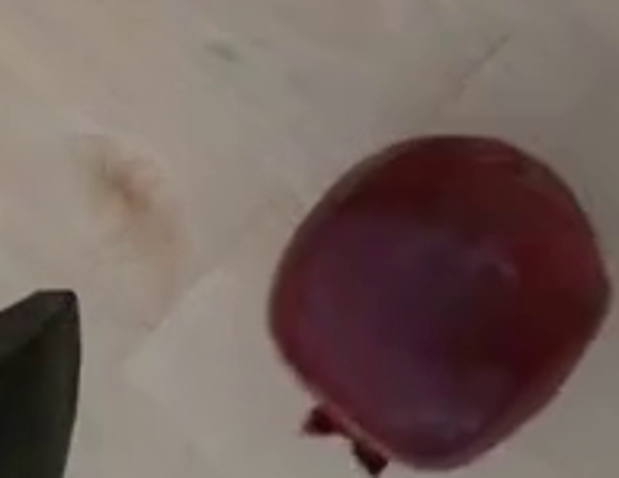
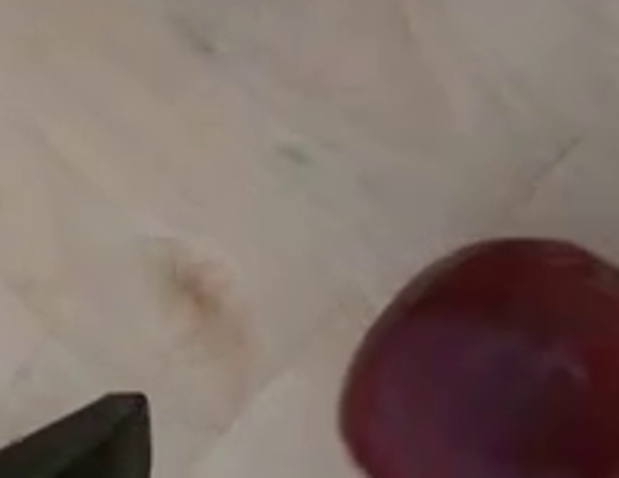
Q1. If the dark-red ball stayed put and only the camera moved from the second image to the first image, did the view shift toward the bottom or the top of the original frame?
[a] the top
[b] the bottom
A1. b

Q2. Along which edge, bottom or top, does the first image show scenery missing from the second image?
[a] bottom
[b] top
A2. a

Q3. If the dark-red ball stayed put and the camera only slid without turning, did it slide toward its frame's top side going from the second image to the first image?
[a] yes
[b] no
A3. b

